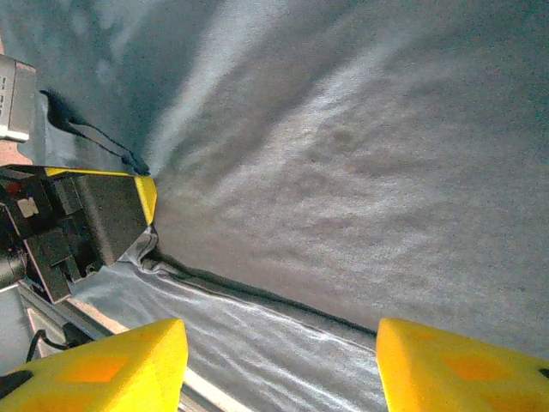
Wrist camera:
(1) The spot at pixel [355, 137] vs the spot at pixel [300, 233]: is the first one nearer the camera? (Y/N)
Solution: Y.
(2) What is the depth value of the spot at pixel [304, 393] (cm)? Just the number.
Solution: 24.8
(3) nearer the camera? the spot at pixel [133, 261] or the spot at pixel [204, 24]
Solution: spot at pixel [204, 24]
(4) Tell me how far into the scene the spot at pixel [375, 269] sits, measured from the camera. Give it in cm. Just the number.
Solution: 18.6
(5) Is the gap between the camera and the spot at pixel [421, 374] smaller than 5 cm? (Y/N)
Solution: N.
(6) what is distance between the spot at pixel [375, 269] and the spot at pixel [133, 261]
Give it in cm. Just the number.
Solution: 24.3
